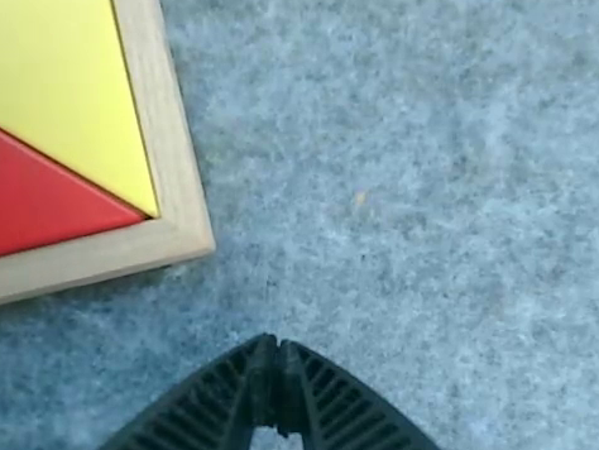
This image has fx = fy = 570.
<question>The surface at x=360, y=121 is how far from the camera? Roughly is fine.</question>
<answer>approximately 14cm</answer>
<question>i need the depth for the surface at x=509, y=379
Roughly is fine.</question>
<answer>approximately 13cm</answer>
<question>depth of the surface at x=34, y=320
Roughly is fine.</question>
<answer>approximately 14cm</answer>
